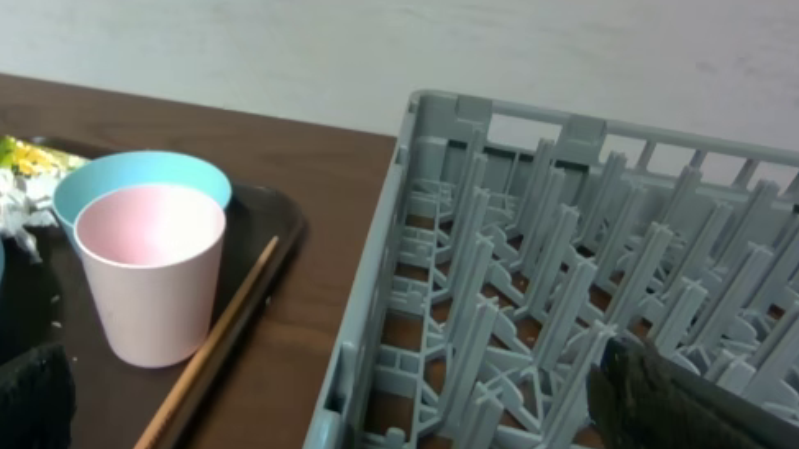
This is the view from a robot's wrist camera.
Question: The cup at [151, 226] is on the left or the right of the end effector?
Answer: left

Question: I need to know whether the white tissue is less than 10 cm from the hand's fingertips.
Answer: no

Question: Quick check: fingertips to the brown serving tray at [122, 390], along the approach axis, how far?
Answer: 13.9 cm

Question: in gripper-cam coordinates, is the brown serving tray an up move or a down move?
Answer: down

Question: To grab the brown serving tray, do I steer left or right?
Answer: left

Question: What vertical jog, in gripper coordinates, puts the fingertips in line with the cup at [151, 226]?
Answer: down by 7.4 cm

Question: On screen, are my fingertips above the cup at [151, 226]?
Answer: no

